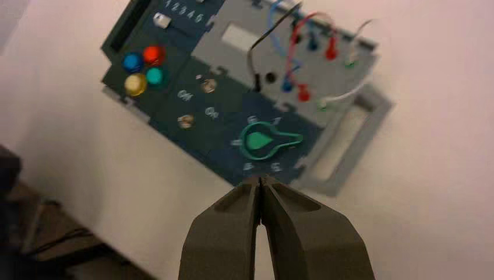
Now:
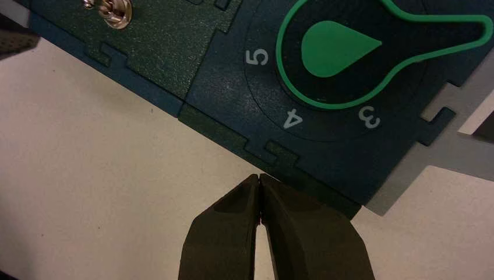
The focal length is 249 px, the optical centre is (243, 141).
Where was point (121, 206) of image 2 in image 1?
[180, 170]
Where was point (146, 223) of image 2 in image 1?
[194, 182]
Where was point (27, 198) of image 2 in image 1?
[116, 162]
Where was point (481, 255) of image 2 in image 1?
[400, 207]
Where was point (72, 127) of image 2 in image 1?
hidden
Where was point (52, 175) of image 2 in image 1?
[140, 147]
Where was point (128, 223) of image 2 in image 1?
[182, 182]
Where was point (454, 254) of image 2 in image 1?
[386, 206]
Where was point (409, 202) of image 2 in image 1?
[359, 172]
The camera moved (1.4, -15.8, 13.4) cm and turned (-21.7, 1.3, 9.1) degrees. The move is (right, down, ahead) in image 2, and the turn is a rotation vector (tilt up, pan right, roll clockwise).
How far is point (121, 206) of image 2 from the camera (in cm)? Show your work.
Same point in image 1: (180, 170)
Lens distortion: small
With the camera's turn undone = (180, 170) rotated by (21.7, -1.3, -9.1) degrees = (170, 85)
Disparity in y = 85 - 206 = -121 px
Pixels from centre = 85 - 141 = -56 px
Depth = (focal length * move down - pixels from centre * move ahead) / disparity = (249 * (-15.8) - (-56) * 13.4) / (-121) = (-3934.2 - (-750.4)) / (-121) = -3183.8 / (-121) = 26.3 cm
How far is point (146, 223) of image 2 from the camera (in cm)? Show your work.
Same point in image 1: (194, 182)
Lens distortion: small
With the camera's turn undone = (194, 182) rotated by (21.7, -1.3, -9.1) degrees = (187, 95)
Disparity in y = 95 - 223 = -128 px
Pixels from centre = 95 - 141 = -46 px
Depth = (focal length * move down - pixels from centre * move ahead) / disparity = (249 * (-15.8) - (-46) * 13.4) / (-128) = (-3934.2 - (-616.4)) / (-128) = -3317.8 / (-128) = 25.9 cm
